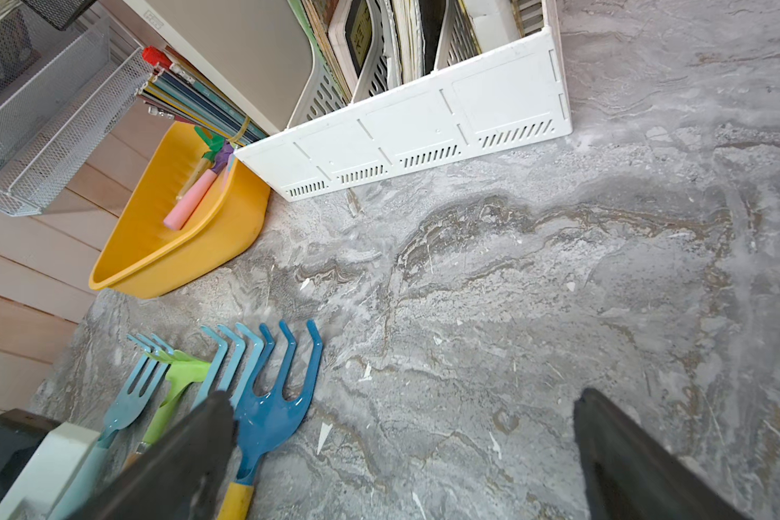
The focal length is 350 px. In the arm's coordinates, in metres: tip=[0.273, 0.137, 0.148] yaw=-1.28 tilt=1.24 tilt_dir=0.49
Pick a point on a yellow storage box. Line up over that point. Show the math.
Yellow storage box: at (153, 258)
Going straight down, the gripper lands at: (542, 476)
Error right in the image ≈ -0.363 m
Error up in the image ≈ 0.197 m
Image right, in the arm's axes = (cos(yaw), sin(yaw)) = (cos(-1.28), sin(-1.28)) = (0.287, -0.958)
Image up, in the arm's axes = (-sin(yaw), cos(yaw)) = (0.958, 0.287)
Move = error right × image right + error up × image up = -0.363 × (0.287, -0.958) + 0.197 × (0.958, 0.287) = (0.085, 0.404) m
Goal = tip + move = (0.273, 0.137) + (0.085, 0.404) = (0.358, 0.541) m
Length of the move = √(0.085² + 0.404²) = 0.413 m
Lined up to begin with (within 0.02 m)? 0.413 ≥ 0.02, so no
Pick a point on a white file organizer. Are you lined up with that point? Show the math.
White file organizer: at (492, 103)
Going straight down, the gripper lands at: (542, 476)
Error right in the image ≈ 0.030 m (measured parallel to the ground, though from here the point appears left of the landing spot)
Error up in the image ≈ 0.221 m
Image right, in the arm's axes = (cos(yaw), sin(yaw)) = (cos(-1.28), sin(-1.28)) = (0.287, -0.958)
Image up, in the arm's axes = (-sin(yaw), cos(yaw)) = (0.958, 0.287)
Move = error right × image right + error up × image up = 0.030 × (0.287, -0.958) + 0.221 × (0.958, 0.287) = (0.220, 0.035) m
Goal = tip + move = (0.273, 0.137) + (0.220, 0.035) = (0.493, 0.172) m
Length of the move = √(0.220² + 0.035²) = 0.223 m
Lined up (within 0.02 m)? 0.223 ≥ 0.02, so no
